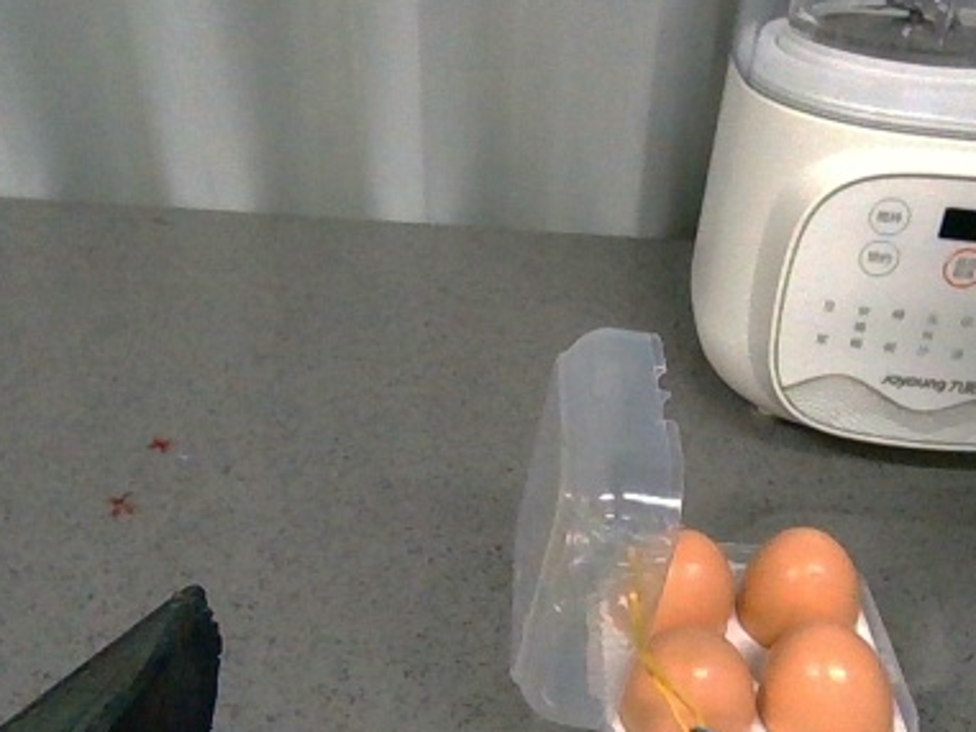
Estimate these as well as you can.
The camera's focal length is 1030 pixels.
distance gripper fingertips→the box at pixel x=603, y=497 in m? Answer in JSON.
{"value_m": 0.166}

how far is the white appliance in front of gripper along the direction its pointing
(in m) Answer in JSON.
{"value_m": 0.337}

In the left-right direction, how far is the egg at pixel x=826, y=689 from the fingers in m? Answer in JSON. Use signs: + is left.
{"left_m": -0.077}

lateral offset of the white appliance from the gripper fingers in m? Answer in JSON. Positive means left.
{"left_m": -0.157}

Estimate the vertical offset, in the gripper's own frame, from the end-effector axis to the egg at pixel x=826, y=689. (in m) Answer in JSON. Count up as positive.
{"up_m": -0.157}

